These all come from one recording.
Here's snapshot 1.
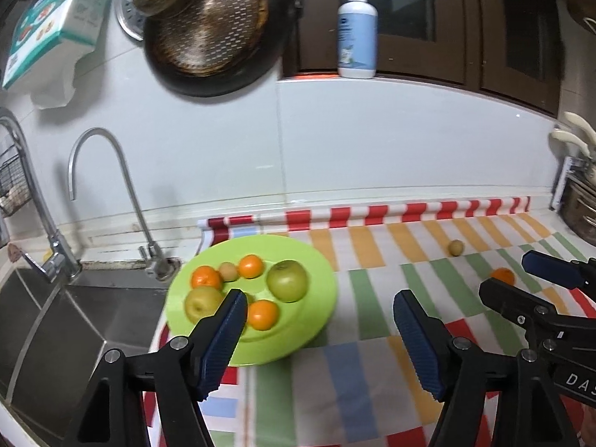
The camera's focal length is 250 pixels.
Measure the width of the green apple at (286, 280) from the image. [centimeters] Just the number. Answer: 4.9
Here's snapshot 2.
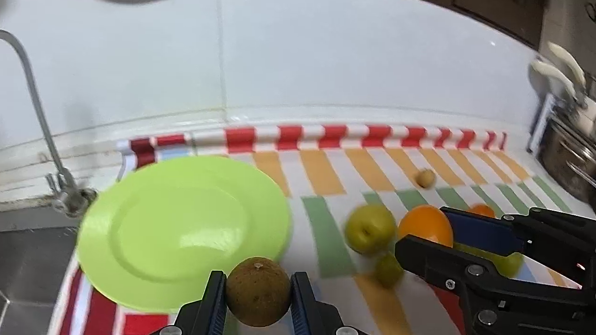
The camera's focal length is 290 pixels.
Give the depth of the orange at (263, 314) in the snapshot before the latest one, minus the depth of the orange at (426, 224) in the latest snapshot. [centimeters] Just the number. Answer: 11.7
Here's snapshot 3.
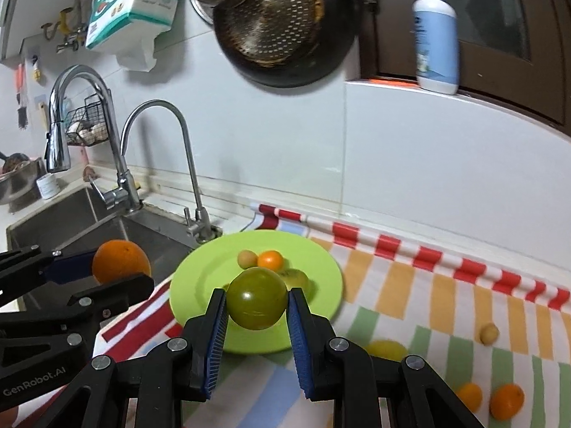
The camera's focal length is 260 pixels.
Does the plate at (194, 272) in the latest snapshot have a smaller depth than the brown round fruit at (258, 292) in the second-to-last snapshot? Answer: No.
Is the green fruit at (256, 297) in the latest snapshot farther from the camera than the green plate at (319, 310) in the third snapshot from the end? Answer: No.
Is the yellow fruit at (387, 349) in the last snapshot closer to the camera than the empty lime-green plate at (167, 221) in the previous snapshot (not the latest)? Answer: Yes.
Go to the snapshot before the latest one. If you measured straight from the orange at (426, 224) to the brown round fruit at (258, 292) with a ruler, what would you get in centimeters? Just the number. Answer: 9.8
